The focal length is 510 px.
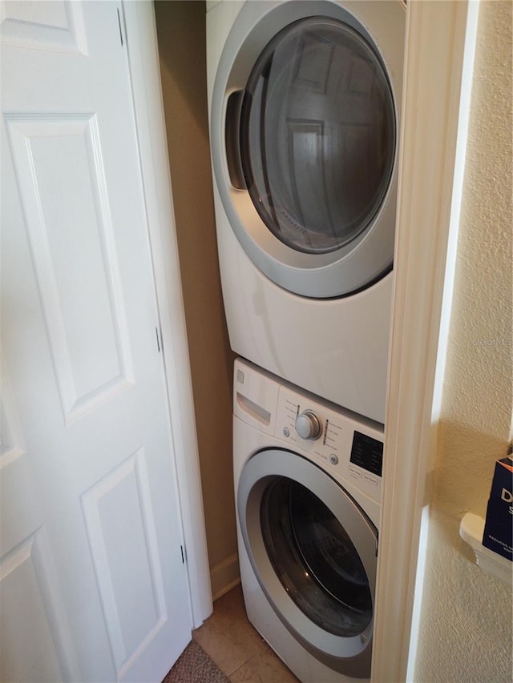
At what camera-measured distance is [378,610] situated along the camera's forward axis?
725 mm

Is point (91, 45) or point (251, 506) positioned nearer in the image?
point (91, 45)

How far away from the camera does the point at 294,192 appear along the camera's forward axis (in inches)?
36.4

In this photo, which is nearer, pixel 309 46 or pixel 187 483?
pixel 309 46

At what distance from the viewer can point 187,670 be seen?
1388 mm

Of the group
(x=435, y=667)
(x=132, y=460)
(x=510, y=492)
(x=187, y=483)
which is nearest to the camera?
(x=510, y=492)

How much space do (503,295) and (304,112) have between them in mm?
522

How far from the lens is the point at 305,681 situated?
1299mm

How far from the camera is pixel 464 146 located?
0.48 meters

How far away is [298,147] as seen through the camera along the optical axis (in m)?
0.88

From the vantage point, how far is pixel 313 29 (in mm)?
799

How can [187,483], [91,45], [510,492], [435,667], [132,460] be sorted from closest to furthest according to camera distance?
[510,492] < [435,667] < [91,45] < [132,460] < [187,483]

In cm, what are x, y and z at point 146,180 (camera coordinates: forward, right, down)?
(104, -23, -33)

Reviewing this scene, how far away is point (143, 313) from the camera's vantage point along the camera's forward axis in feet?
3.57

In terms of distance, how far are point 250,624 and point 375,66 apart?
1492 millimetres

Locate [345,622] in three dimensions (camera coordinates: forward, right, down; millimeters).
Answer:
(1159, 203, 645)

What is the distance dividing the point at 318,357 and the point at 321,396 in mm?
91

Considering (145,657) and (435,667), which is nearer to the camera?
(435,667)

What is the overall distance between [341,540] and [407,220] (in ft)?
2.79

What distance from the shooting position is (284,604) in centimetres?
128

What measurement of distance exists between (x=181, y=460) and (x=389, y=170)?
0.87 metres

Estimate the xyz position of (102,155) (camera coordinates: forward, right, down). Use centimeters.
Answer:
(93, -28, -34)

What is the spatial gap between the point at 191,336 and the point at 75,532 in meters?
0.53
